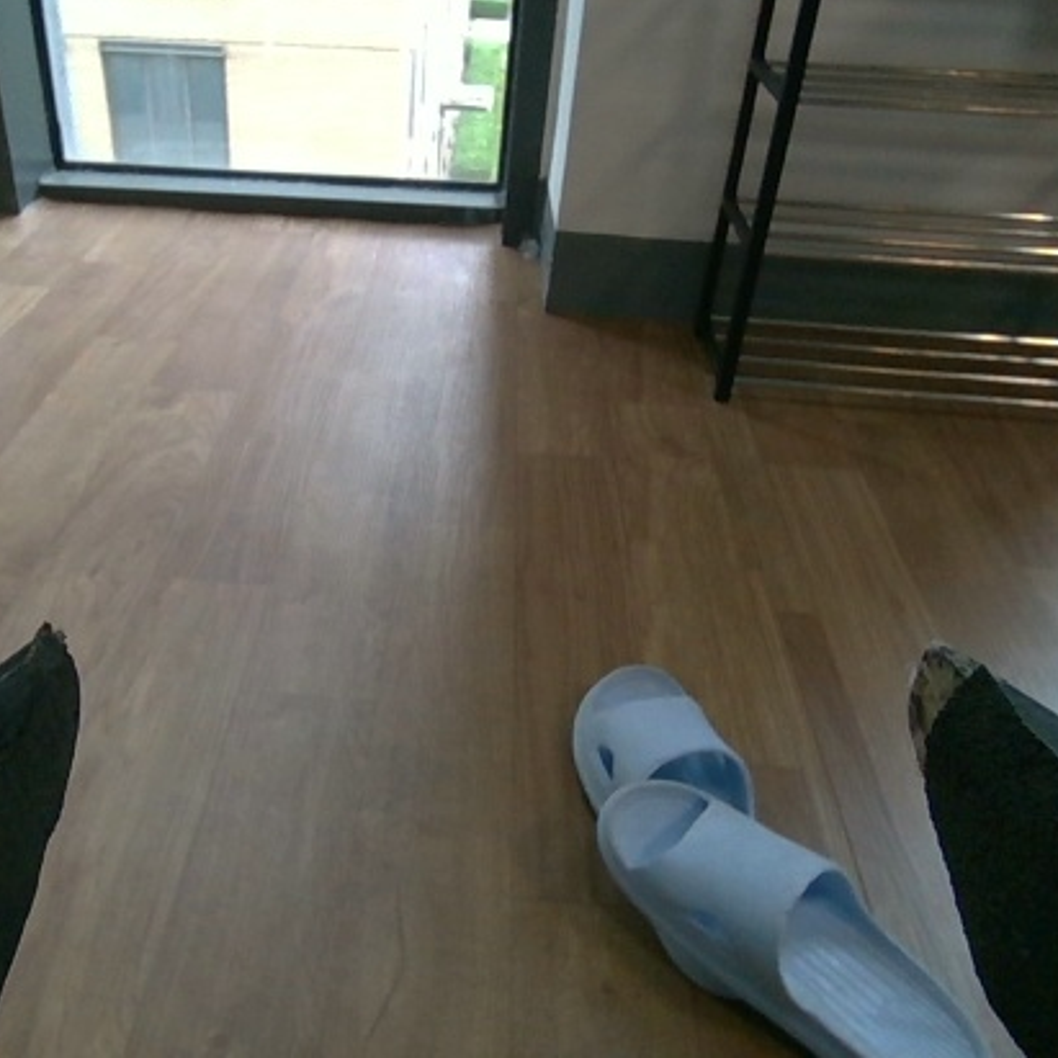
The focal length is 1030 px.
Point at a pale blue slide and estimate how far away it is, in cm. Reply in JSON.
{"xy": [758, 917], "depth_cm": 52.2}
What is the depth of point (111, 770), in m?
0.705
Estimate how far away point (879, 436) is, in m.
1.111
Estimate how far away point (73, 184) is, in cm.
175.5
